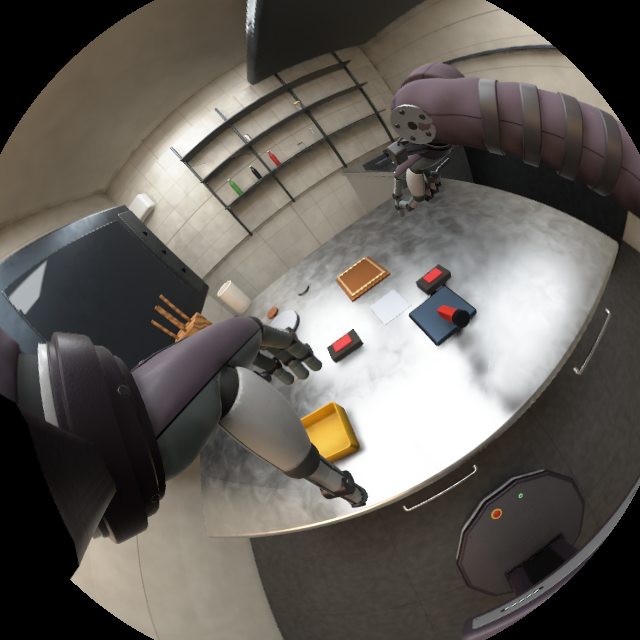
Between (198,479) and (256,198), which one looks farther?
(256,198)

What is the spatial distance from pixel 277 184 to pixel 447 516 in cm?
345.0

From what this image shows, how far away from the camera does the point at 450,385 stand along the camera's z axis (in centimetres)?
35.9

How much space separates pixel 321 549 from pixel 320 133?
158.68 inches

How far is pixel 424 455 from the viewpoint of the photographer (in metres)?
0.308

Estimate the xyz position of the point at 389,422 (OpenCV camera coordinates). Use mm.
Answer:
(139, 205, 387)

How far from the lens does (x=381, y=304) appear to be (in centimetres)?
58.7

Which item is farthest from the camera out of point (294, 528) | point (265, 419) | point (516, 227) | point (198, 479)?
point (198, 479)

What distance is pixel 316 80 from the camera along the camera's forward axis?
1561 mm

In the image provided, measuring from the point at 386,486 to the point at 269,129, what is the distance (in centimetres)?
290.5

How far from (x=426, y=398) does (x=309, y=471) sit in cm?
36.7

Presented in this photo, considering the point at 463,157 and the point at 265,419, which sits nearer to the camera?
the point at 265,419

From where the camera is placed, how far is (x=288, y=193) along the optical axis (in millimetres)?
2387

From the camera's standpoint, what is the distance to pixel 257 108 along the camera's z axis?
1.674 m

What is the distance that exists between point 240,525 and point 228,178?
3.063 meters

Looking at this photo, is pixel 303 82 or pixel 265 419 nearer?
pixel 265 419

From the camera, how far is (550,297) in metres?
0.291

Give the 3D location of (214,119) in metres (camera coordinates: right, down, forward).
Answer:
(-1.279, -2.431, 1.602)

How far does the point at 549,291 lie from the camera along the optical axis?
298mm

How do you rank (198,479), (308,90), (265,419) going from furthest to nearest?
(308,90) > (198,479) > (265,419)

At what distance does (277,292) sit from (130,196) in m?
2.859

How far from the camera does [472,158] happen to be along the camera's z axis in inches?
51.46

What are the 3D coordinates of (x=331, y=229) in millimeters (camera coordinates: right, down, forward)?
(170, -1340, 3027)
